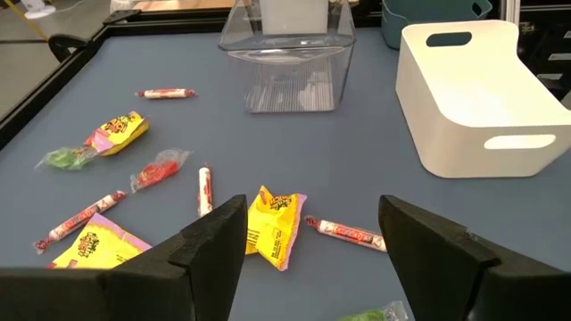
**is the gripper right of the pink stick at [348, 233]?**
No

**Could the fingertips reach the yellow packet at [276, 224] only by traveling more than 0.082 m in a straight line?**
Yes

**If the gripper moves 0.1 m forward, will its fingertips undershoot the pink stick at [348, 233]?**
Yes

